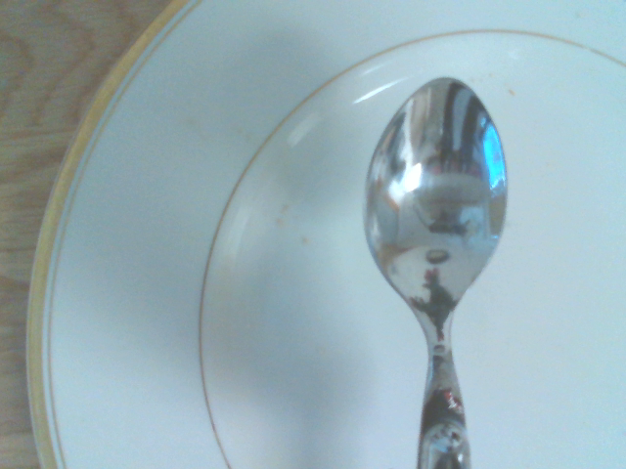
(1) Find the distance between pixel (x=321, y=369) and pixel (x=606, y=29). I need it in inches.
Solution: ~5.5 in
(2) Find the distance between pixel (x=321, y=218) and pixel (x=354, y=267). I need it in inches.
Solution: ~0.7 in
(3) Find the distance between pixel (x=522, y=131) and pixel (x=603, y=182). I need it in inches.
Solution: ~1.2 in
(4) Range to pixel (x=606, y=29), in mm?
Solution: Looks like 189 mm.
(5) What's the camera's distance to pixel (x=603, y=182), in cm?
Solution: Roughly 18.9 cm.
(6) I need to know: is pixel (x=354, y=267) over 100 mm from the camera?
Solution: yes
